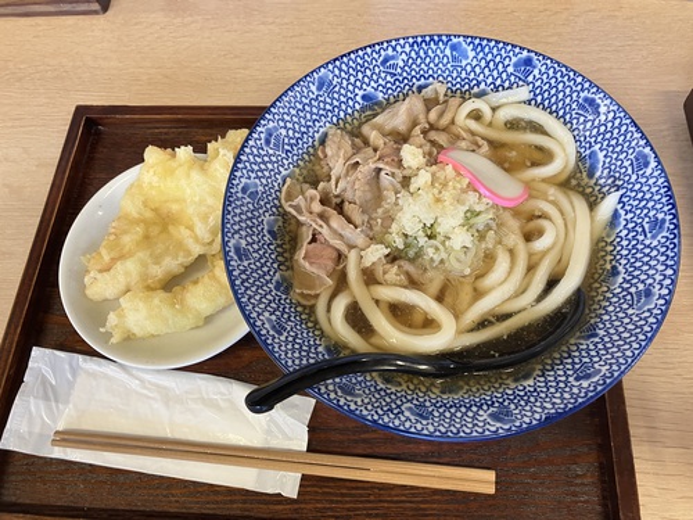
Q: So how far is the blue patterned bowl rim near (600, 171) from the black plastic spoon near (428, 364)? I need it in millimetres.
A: 138
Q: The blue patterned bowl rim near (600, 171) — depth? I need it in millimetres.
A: 420
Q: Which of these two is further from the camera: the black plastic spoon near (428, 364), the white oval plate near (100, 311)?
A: white oval plate
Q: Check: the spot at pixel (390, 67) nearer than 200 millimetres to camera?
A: no
